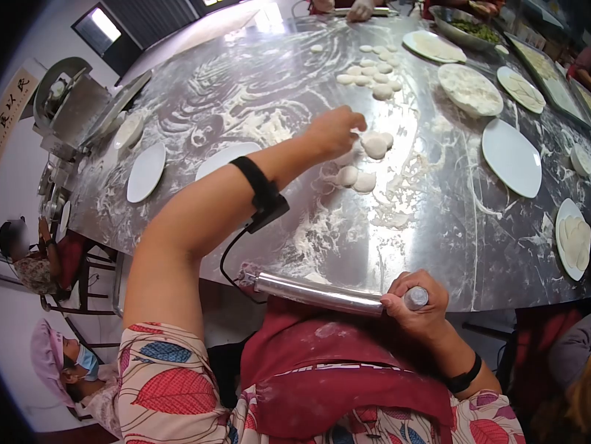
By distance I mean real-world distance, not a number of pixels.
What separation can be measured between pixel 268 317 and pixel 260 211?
28.0cm

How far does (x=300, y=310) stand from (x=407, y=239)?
0.235 m

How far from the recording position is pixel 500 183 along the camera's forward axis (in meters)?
0.320

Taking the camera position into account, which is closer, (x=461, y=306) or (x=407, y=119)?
(x=461, y=306)

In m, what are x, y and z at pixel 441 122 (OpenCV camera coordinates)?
(0.311, -0.220, 0.380)

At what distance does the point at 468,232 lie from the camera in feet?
1.043

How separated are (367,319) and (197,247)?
0.336 meters

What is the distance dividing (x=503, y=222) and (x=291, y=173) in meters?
0.414

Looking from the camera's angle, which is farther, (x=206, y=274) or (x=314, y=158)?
(x=206, y=274)

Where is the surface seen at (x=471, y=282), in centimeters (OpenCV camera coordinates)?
(30.4, 10.4, 29.5)

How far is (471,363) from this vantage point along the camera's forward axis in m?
0.209

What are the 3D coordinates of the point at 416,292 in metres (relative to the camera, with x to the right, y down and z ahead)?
(0.134, 0.078, 0.217)

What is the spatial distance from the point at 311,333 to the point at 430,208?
1.002 feet

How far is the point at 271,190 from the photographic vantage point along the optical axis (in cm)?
27.1

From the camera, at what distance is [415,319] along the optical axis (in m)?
0.224

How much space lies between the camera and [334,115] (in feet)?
1.023

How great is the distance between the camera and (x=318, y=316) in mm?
389

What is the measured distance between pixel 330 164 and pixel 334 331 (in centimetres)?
30.2

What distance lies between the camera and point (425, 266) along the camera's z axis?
32.6 centimetres

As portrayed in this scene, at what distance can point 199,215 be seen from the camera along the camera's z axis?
0.197 m
